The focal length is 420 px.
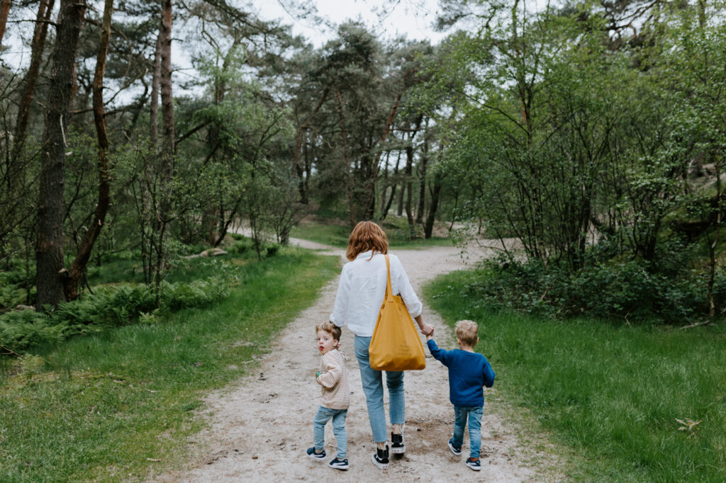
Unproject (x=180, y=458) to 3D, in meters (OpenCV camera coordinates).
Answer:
(-1.50, 1.79, 3.47)

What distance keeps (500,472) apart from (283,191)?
15.6 meters

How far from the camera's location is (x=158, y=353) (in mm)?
5836

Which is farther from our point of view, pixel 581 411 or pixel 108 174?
pixel 108 174

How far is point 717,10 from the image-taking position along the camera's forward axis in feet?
21.5

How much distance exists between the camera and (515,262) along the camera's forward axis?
8.91 meters

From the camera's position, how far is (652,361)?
5297 mm

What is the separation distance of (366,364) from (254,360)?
3.26 metres

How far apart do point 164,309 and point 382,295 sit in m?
6.16

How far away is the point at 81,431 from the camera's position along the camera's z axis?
150 inches

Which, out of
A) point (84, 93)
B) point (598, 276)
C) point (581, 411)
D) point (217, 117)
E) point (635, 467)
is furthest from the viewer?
point (84, 93)

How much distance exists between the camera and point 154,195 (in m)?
7.64

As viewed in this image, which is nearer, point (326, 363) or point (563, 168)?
point (326, 363)

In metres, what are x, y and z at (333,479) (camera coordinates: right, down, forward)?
(-0.22, 1.78, 3.14)

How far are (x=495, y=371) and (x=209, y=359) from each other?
3.90m

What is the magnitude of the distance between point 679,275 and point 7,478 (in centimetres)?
979

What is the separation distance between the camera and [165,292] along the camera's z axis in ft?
27.2

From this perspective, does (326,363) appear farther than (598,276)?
No

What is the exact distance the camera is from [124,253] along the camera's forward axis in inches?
541

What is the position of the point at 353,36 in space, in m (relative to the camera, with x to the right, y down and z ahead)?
(-0.47, -10.00, 20.56)

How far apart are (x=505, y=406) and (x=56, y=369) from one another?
5.42m

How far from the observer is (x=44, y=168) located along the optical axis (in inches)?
308

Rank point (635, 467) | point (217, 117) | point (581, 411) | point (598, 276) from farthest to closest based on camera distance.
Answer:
1. point (217, 117)
2. point (598, 276)
3. point (581, 411)
4. point (635, 467)
